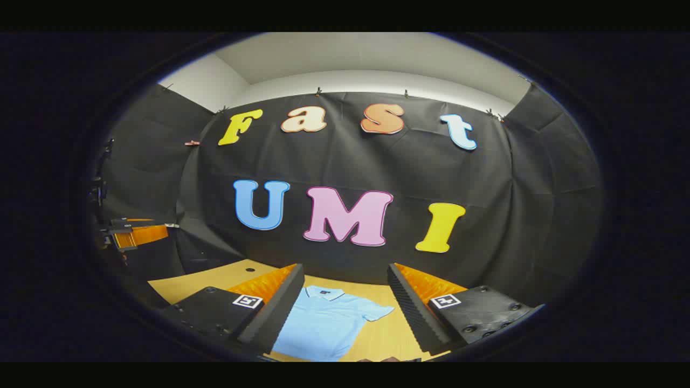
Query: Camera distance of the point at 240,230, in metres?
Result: 0.780
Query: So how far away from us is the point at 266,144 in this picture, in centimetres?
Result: 72.5
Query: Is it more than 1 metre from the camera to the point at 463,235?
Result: Nope
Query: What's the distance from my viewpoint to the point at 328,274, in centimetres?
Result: 78.1
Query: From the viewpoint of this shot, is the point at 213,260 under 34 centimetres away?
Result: Nope
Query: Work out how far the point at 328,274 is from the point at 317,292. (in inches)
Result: 4.8
